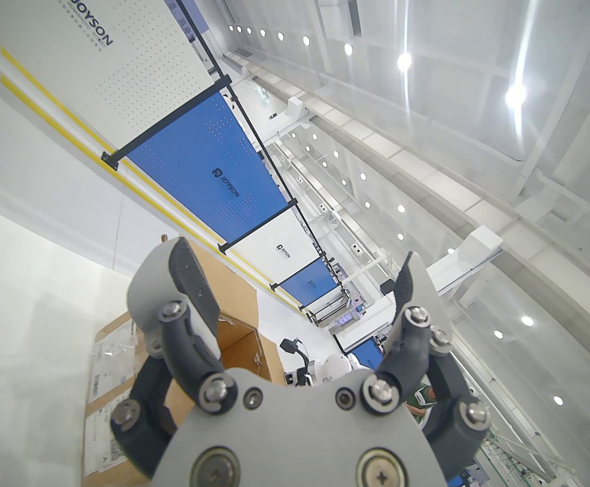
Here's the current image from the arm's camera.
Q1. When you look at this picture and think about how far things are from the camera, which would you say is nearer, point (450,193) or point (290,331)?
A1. point (290,331)

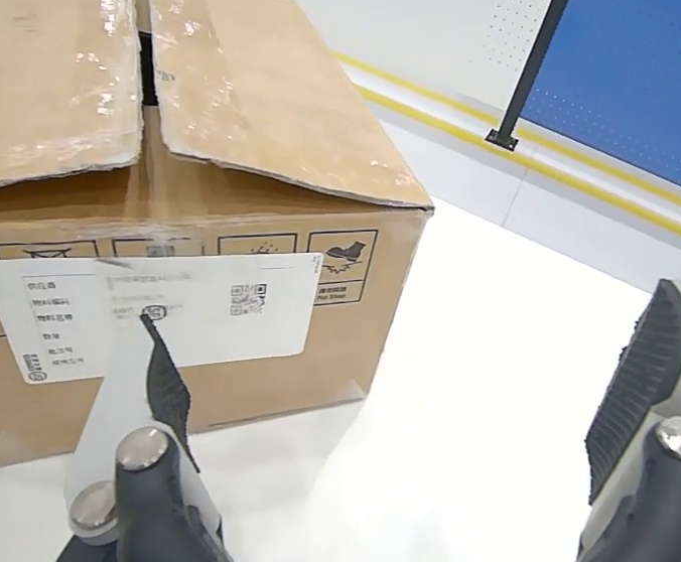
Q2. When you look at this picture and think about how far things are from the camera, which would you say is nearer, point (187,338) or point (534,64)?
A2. point (187,338)

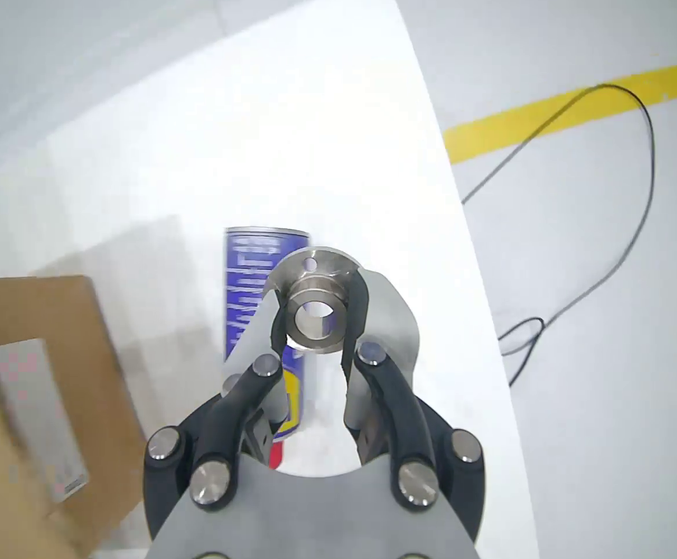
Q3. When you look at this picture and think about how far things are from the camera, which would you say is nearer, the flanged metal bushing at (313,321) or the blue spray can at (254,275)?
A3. the flanged metal bushing

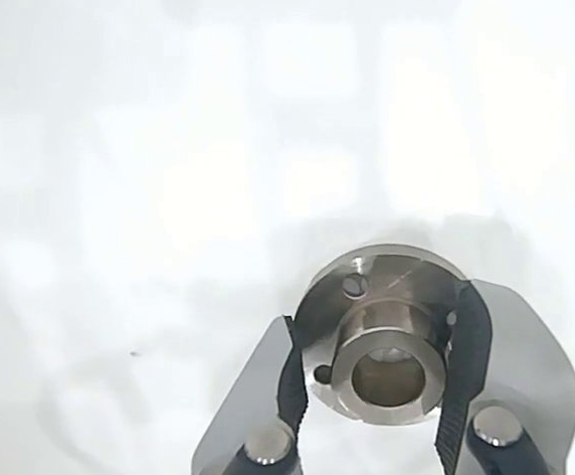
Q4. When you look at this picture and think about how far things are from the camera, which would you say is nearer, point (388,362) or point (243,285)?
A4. point (388,362)

